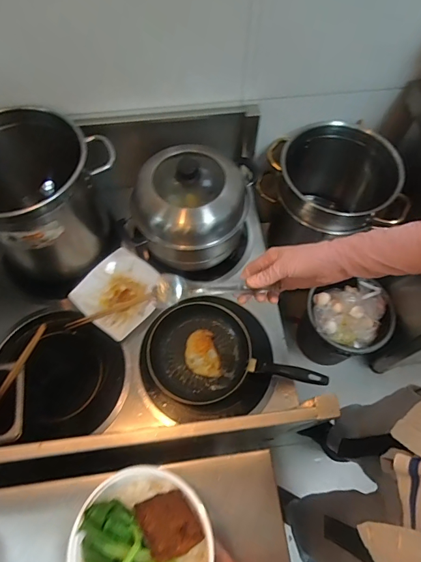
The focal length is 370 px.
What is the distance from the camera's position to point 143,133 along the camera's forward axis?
3.431 feet

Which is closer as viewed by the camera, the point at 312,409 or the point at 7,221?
the point at 312,409

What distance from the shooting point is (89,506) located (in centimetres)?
44.3

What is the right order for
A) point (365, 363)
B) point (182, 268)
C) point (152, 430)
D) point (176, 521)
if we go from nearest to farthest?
point (176, 521) < point (152, 430) < point (182, 268) < point (365, 363)

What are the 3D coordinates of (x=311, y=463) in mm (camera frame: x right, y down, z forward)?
(337, 608, 1239)

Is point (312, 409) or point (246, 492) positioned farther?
point (312, 409)

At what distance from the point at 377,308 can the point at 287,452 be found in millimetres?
567

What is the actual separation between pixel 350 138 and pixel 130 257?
2.305 ft

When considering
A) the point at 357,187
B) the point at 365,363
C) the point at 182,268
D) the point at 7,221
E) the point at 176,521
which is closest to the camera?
the point at 176,521

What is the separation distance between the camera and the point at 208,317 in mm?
950

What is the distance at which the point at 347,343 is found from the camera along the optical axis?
3.762 feet

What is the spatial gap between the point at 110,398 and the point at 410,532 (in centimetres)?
71.8

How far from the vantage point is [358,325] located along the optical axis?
1.18 meters

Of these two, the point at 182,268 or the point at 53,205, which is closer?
the point at 53,205

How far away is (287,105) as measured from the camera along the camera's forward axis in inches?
38.32

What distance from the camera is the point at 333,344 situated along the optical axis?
1123 millimetres

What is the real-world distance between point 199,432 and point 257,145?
0.82 metres

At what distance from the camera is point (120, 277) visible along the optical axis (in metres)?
1.01

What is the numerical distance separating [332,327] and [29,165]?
967mm

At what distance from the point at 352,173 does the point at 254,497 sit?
98.9 cm

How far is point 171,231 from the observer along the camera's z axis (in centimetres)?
86.6

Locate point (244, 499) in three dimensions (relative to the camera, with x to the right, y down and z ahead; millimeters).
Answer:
(48, 310, 527)

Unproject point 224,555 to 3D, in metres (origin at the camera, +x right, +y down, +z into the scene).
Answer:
(0.017, 0.328, 0.445)
